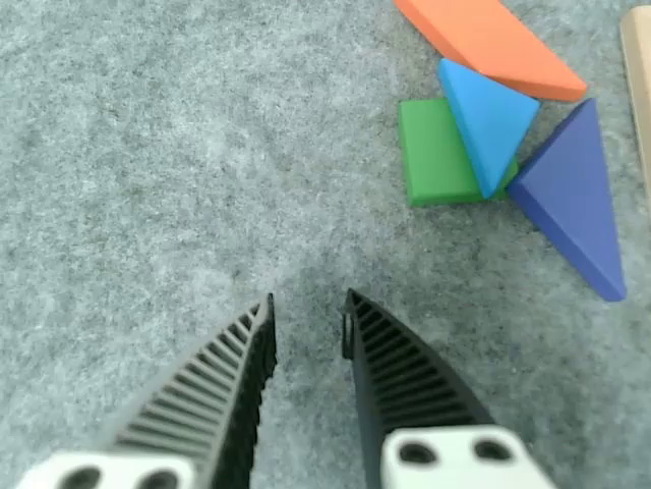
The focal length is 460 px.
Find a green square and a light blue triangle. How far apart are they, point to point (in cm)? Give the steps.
Green square: at (432, 153), depth ≈ 14.3 cm
Light blue triangle: at (487, 113), depth ≈ 13.7 cm
Gap in the image plane ≈ 1.8 cm
Depth gap = 14.3 - 13.7 = 0.6 cm
Straight-line distance = √(gap in the image plane² + depth gap²) = √(1.8² + 0.6²) = 1.9 cm
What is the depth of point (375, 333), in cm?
11.6
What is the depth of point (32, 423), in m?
0.142
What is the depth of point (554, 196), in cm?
14.1
